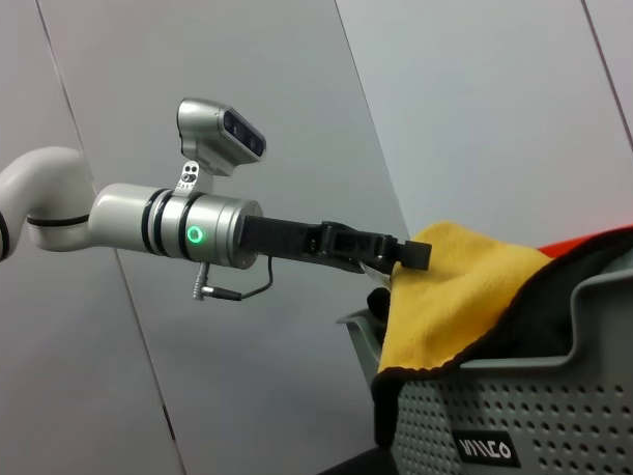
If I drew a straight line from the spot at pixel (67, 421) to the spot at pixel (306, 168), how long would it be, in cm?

41.2cm

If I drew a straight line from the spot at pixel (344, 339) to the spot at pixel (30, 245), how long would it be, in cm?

38.8cm

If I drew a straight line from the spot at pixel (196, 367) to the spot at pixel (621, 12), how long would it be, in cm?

56.3cm

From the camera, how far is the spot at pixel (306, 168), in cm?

83.2cm

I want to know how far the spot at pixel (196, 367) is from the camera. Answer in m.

0.736m

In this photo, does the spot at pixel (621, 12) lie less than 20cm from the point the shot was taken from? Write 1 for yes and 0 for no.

0

